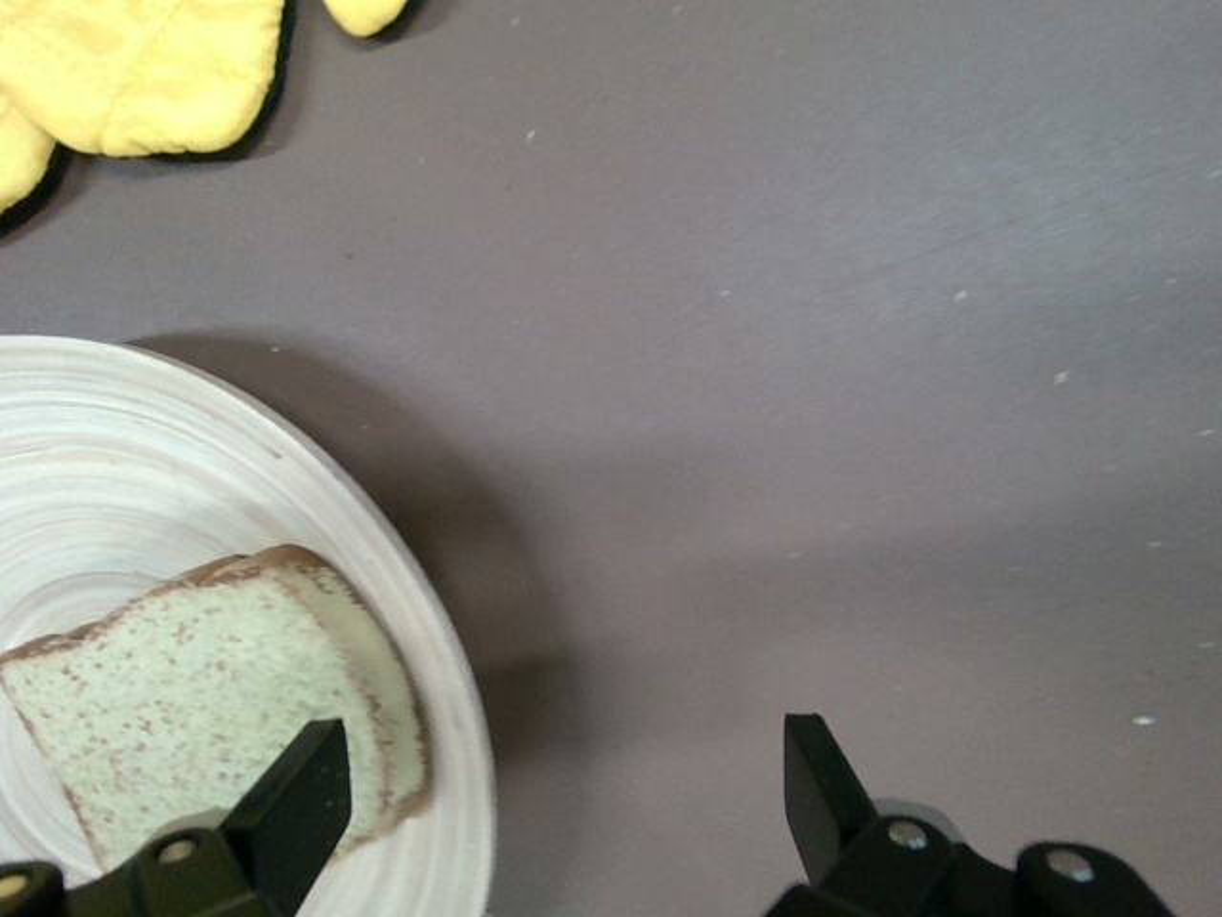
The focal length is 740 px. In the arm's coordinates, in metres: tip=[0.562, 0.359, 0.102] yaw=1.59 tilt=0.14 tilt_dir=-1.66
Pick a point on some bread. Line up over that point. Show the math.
Bread: pixel (210, 700)
Going straight down, the gripper lands at: (621, 599)
Error right in the image ≈ -0.129 m
Error up in the image ≈ -0.025 m
Image right, in the arm's axes = (cos(yaw), sin(yaw)) = (cos(1.59), sin(1.59)) = (-0.019, 1.000)
Image up, in the arm's axes = (-sin(yaw), cos(yaw)) = (-1.000, -0.019)
Move = error right * image right + error up * image up = -0.129 * (-0.019, 1.000) + (-0.025) * (-1.000, -0.019) = (0.027, -0.129) m
New position = tip + move = (0.562, 0.359) + (0.027, -0.129) = (0.589, 0.230) m
Length of the move = sqrt(0.027^2 + (-0.129)^2) = 0.132 m
Lined up already (within 0.02 m)? 0.132 >= 0.02, so no
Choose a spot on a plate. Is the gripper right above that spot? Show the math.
Plate: pixel (442, 629)
Going straight down, the gripper lands at: (621, 599)
Error right in the image ≈ -0.050 m
Error up in the image ≈ 0.002 m
Image right, in the arm's axes = (cos(yaw), sin(yaw)) = (cos(1.59), sin(1.59)) = (-0.019, 1.000)
Image up, in the arm's axes = (-sin(yaw), cos(yaw)) = (-1.000, -0.019)
Move = error right * image right + error up * image up = -0.050 * (-0.019, 1.000) + 0.002 * (-1.000, -0.019) = (-0.001, -0.050) m
New position = tip + move = (0.562, 0.359) + (-0.001, -0.050) = (0.561, 0.309) m
Length of the move = sqrt((-0.001)^2 + (-0.050)^2) = 0.050 m
Lined up (within 0.02 m)? 0.050 >= 0.02, so no
